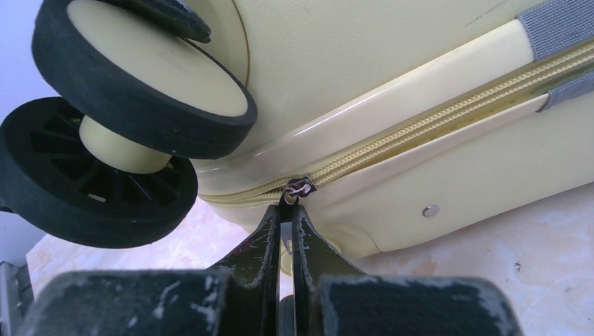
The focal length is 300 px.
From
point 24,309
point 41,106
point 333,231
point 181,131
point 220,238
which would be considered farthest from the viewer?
point 24,309

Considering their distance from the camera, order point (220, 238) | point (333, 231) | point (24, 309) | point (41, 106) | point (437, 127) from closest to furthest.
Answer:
point (41, 106), point (437, 127), point (333, 231), point (220, 238), point (24, 309)

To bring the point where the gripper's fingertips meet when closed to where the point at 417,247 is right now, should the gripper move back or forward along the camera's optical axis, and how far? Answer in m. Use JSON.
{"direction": "forward", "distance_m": 0.085}

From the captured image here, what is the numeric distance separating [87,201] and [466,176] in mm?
161

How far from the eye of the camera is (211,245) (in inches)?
13.71

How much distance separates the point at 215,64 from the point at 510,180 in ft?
0.523

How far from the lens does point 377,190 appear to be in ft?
0.511

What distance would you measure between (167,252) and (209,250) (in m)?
0.074

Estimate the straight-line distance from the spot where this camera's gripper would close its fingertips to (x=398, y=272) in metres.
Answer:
0.127

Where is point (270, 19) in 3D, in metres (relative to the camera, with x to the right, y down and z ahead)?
(-0.009, -0.051, 0.102)

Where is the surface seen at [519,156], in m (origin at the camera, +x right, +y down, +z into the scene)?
(0.110, -0.007, 0.149)

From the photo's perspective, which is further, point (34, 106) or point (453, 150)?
point (453, 150)

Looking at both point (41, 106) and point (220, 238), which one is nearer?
point (41, 106)

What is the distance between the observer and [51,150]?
7.9 centimetres

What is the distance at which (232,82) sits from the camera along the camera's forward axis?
10.0 centimetres

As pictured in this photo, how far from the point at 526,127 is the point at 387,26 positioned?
0.275ft

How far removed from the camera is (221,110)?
0.252 feet

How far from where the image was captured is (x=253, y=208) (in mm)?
153

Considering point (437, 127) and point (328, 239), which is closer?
point (437, 127)

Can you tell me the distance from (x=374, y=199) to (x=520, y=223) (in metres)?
0.128

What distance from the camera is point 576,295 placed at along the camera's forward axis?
0.173 metres

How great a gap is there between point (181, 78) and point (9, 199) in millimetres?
51

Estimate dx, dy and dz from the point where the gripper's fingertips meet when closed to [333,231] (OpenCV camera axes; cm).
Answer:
(2.6, 1.6, 3.2)

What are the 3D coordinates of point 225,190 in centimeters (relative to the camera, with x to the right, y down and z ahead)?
(-3.4, 1.0, 14.4)

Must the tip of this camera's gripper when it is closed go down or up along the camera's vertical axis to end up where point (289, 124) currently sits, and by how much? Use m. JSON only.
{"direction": "up", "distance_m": 0.039}

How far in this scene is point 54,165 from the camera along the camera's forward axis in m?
0.076

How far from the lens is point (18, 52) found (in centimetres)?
57.1
